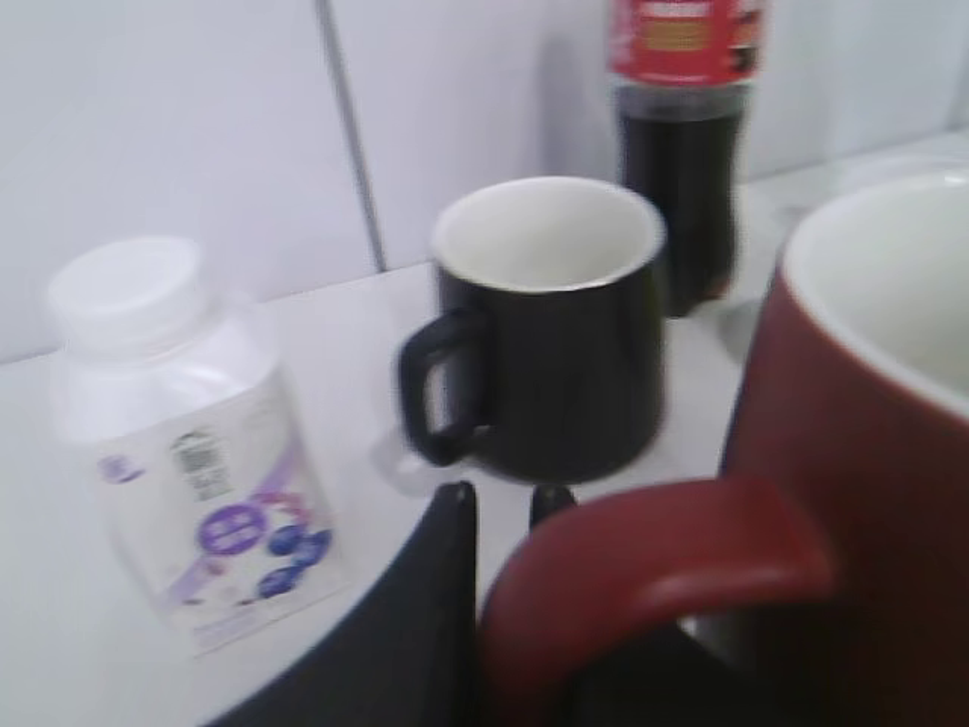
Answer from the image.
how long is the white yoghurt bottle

12.7 cm

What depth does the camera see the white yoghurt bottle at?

19.2 cm

